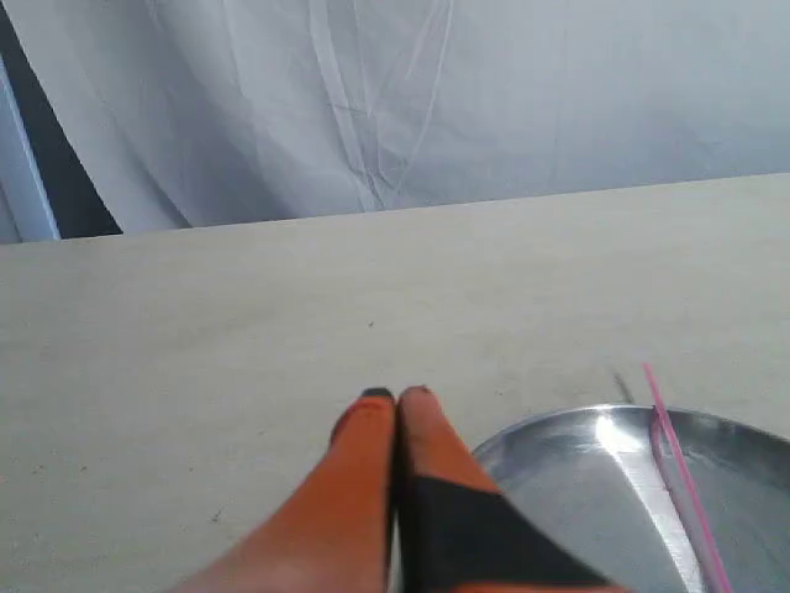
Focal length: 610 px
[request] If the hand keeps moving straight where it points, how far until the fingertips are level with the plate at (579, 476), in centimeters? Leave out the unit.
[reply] 18.1
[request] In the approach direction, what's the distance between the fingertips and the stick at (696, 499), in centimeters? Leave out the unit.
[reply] 16.3
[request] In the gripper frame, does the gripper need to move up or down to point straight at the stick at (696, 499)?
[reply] down
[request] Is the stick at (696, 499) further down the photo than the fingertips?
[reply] yes
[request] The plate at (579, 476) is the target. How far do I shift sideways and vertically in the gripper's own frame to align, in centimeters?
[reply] right by 10.3, then down by 15.8
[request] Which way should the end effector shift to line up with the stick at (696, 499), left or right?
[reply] right
